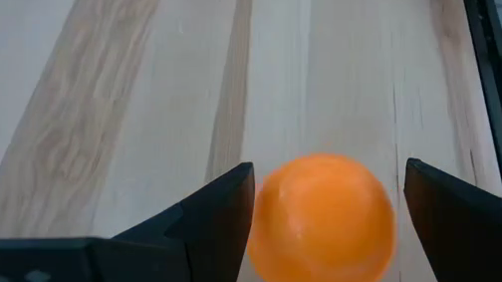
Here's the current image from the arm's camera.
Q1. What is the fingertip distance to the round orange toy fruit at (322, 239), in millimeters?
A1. 21 mm

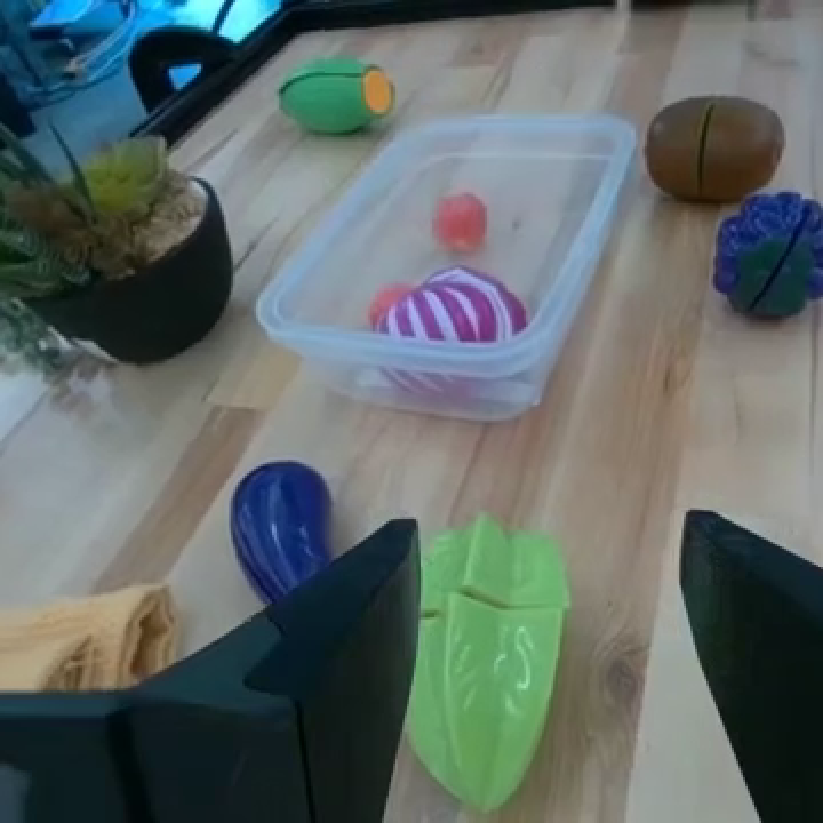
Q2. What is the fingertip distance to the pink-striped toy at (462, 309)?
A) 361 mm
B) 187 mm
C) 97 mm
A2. B)

